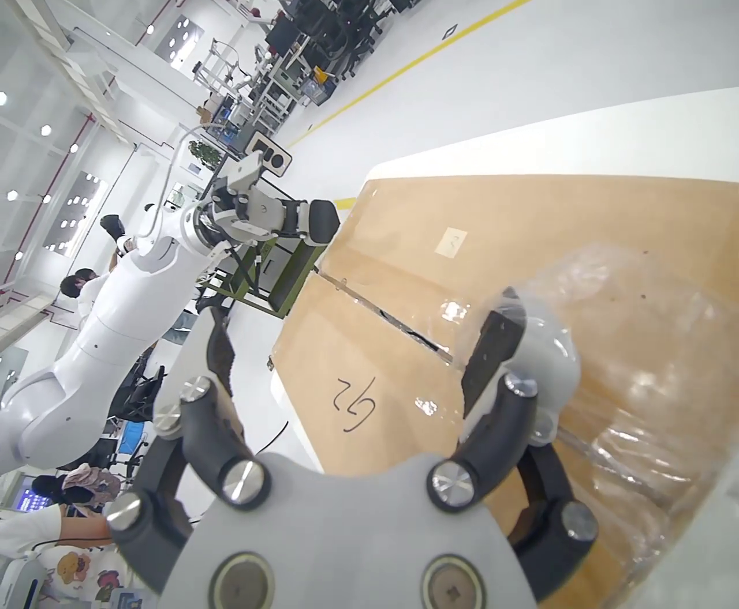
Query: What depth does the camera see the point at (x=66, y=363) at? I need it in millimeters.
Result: The camera is 319 millimeters from the point at (x=66, y=363).
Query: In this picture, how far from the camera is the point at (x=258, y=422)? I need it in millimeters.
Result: The depth is 1842 millimeters.
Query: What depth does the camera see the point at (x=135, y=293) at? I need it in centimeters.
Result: Maybe 32.9 centimeters.
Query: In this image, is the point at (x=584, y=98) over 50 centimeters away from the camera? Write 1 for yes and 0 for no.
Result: 1
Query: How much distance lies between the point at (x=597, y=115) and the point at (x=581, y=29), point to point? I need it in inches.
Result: Best guess: 65.4 inches.
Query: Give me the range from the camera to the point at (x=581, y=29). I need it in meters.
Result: The camera is 1.196 meters from the point at (x=581, y=29).
